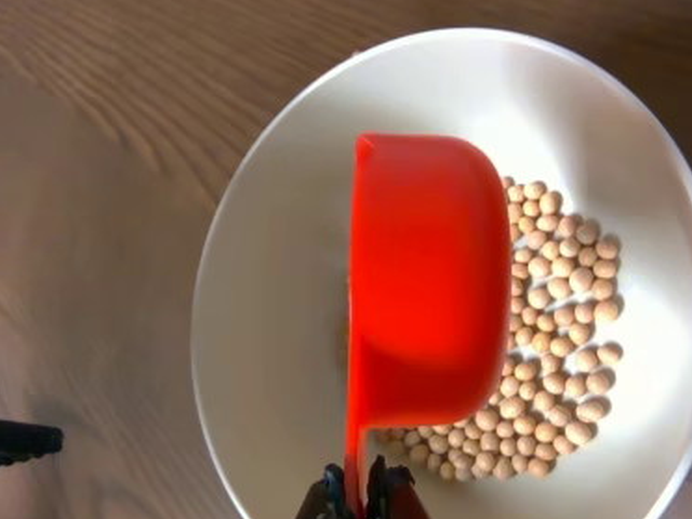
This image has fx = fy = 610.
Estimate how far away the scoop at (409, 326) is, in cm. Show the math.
Actual size ≈ 2.5 cm
Edges: (350, 325), (504, 329)
Size in the image = √((504 − 350)² + (329 − 325)²) = 154 px
Distance from the camera = focal length × actual size ÷ size in the image = 610 × 2.5 ÷ 154 = 9.9 cm
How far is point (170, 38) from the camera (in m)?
0.424
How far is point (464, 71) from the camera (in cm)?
17.7
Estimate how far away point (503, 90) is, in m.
0.177
